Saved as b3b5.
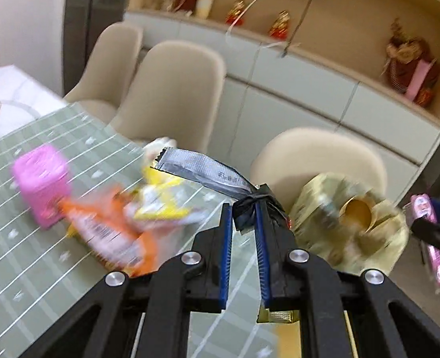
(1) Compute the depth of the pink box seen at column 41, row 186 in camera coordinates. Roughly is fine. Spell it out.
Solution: Two hundred fifty-nine millimetres.
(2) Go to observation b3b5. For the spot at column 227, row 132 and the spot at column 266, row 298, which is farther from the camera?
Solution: The spot at column 227, row 132.
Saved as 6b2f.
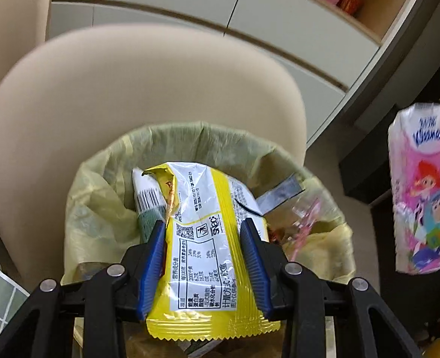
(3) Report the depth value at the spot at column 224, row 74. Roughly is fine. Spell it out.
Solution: Two hundred three millimetres.
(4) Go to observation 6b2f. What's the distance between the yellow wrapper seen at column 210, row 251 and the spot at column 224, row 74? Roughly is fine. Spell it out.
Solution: One hundred sixty-four millimetres.
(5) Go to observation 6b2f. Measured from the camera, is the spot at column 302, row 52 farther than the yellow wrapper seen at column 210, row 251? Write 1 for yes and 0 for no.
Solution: 1
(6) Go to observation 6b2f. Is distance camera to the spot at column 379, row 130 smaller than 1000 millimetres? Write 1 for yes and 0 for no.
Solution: 0
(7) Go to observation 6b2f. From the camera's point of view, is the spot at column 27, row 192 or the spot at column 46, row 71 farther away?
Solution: The spot at column 27, row 192.
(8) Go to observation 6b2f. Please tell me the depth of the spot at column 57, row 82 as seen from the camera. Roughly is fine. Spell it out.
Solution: One hundred thirty-one millimetres.
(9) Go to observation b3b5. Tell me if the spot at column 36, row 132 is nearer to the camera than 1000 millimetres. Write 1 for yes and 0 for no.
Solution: 1
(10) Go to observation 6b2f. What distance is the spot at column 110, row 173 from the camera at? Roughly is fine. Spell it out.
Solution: One hundred fifty millimetres.
